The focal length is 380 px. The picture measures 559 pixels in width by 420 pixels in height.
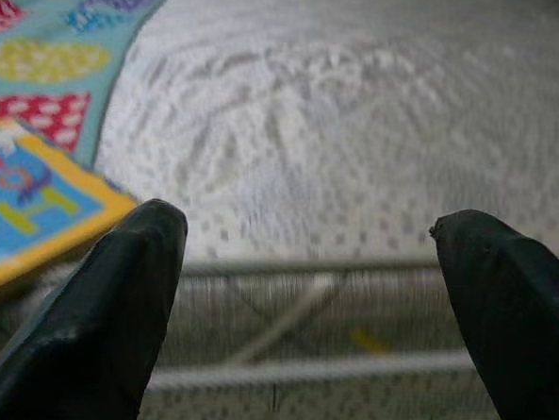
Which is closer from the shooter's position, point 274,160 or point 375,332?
point 375,332

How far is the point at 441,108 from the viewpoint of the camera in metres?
0.443

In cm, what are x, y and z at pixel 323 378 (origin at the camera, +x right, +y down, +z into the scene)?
(2.9, 11.1, 25.4)

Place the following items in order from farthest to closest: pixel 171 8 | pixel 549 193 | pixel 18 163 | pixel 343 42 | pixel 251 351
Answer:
pixel 171 8, pixel 343 42, pixel 549 193, pixel 18 163, pixel 251 351

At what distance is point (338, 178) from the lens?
0.320m

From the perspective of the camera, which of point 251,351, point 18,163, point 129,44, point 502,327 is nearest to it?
point 502,327

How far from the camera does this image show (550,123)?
429mm

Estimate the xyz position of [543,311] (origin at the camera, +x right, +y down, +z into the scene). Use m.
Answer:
(0.043, 0.017, 0.062)

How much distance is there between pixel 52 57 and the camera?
48.4 centimetres

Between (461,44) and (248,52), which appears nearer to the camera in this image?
(248,52)

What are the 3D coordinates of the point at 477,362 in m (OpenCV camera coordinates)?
(0.043, 0.033, 0.083)

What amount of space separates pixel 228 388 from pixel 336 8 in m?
0.810

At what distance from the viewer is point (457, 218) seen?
94 mm

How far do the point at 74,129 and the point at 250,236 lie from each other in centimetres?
21.0

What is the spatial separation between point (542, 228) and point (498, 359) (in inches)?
10.18

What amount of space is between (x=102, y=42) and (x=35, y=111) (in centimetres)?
22.5

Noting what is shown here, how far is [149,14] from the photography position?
683 millimetres

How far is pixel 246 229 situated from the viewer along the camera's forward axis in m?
0.266

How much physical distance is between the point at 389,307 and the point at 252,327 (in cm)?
8.8

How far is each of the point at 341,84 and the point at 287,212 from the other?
26.9 centimetres

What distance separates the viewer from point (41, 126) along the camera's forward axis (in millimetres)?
351

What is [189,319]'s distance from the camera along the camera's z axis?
9.16 inches

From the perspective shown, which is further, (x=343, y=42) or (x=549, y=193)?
(x=343, y=42)
